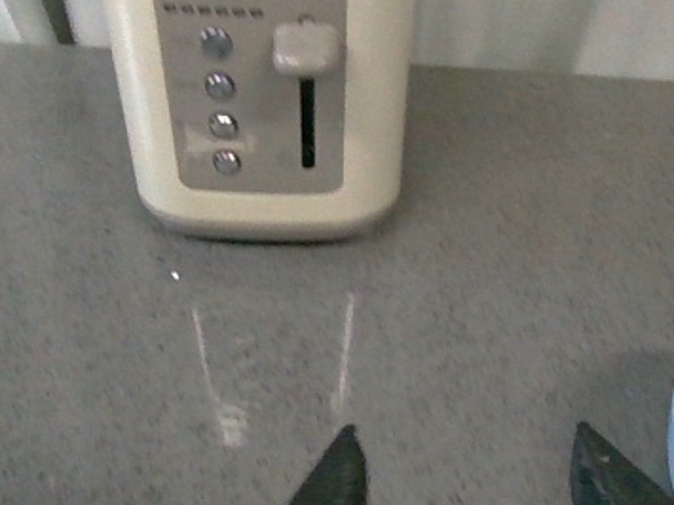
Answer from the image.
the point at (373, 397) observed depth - 36.8 centimetres
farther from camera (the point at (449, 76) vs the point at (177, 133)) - the point at (449, 76)
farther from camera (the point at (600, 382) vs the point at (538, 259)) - the point at (538, 259)
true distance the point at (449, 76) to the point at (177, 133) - 34.0 centimetres
